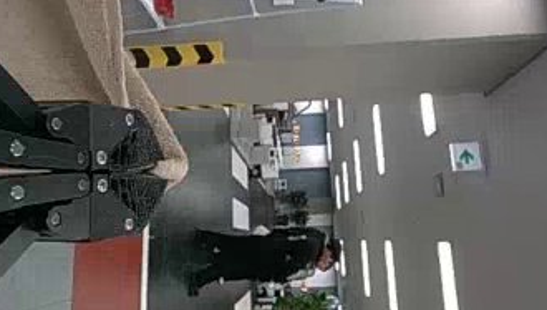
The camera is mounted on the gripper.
Operator: How much extra depth does the surface at (378, 171) have over the surface at (396, 141), in feet? Answer in JSON.
Robot: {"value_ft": 4.2}
Operator: Find the depth of the surface at (365, 226). Report lengths in feet. Answer in JSON.
Robot: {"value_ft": 26.5}
Operator: Please tell me whether the surface at (410, 146) or the surface at (537, 96) is farther from the camera. Answer in JSON.
Robot: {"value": "surface at (410, 146)"}
Operator: Depth to the surface at (541, 100), please. Report lengths in feet. Answer in JSON.
Robot: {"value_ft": 7.0}
Operator: Are the camera and the surface at (181, 2) separated by more than 12 ft? Answer in JSON.
Robot: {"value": false}
Operator: What's the 3D distance the surface at (396, 141) to the surface at (365, 226), in feet? Answer in JSON.
Robot: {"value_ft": 10.9}
Operator: Say how far the surface at (410, 146) is from the surface at (541, 100). Report lengths in feet. Answer in JSON.
Robot: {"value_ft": 8.6}
